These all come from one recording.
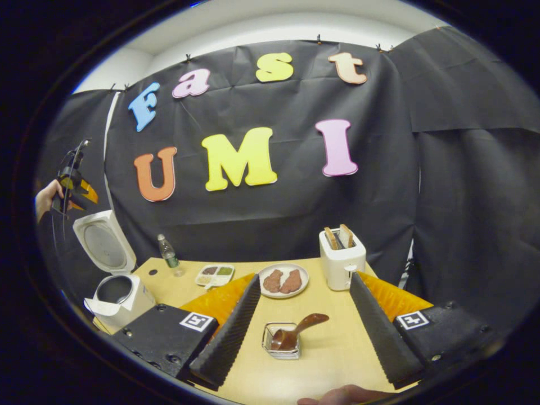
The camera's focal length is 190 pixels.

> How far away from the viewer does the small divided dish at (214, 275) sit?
68.4 cm.
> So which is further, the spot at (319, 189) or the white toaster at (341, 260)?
The spot at (319, 189).
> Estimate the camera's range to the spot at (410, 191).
72.2 cm.
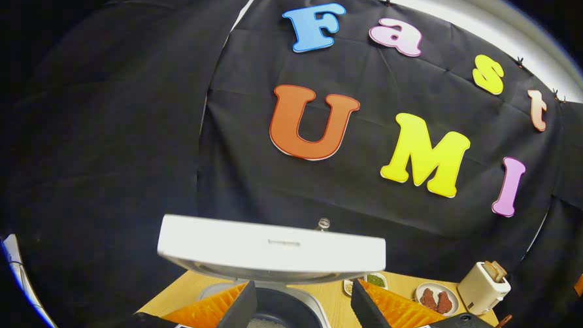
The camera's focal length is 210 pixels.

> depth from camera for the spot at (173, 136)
67.4 cm.
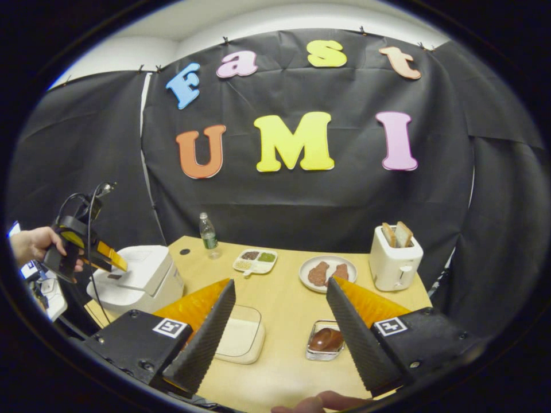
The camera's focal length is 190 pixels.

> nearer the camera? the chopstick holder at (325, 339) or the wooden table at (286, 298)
The chopstick holder.
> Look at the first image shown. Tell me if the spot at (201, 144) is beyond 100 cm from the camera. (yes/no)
No.
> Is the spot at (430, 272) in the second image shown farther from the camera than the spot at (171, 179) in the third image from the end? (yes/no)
No.
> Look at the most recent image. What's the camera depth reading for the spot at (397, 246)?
49.1 cm.
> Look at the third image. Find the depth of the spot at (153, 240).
102.0 cm.
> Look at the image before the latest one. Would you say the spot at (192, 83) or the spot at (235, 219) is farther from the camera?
The spot at (235, 219).
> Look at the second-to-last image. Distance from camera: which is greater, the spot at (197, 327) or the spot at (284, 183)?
The spot at (284, 183).
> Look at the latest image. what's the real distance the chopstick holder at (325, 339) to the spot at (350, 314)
30.4 cm.
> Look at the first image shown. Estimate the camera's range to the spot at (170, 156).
83.2 cm.
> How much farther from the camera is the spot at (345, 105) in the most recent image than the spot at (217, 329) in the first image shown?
60.4 cm.
